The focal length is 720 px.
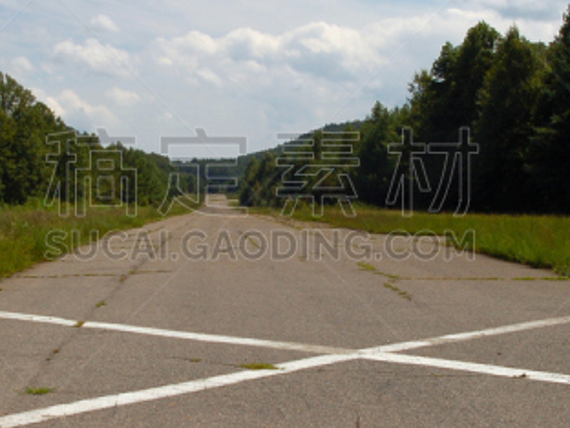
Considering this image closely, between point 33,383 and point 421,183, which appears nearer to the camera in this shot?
point 33,383

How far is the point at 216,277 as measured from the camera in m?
14.1

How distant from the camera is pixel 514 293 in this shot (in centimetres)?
1165

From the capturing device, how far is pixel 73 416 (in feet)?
16.6

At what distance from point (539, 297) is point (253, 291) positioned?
4.50m

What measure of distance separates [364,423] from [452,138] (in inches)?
2218

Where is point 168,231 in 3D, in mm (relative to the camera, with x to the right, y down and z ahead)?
(-5743, 853, 35307)

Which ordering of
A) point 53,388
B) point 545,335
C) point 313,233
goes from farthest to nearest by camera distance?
point 313,233 > point 545,335 > point 53,388

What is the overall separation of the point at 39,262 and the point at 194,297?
7.67m

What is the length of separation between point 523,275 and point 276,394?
32.3ft

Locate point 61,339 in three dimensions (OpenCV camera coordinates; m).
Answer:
(-2.46, 1.37, 7.84)

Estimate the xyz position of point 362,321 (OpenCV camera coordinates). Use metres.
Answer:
(0.97, 1.35, 9.17)

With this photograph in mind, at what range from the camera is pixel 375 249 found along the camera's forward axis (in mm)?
21387

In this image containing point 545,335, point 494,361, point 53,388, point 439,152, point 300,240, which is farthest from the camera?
point 439,152

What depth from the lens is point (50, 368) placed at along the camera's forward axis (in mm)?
6499

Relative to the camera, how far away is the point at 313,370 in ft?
21.5

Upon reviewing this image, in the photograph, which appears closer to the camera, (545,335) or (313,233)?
(545,335)

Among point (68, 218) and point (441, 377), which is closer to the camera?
point (441, 377)

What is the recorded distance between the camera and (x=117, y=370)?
6.46m

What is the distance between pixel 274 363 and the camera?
6.82 m

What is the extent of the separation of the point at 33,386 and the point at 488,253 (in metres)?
15.4

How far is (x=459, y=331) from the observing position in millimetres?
8341

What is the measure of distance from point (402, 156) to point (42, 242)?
5092cm
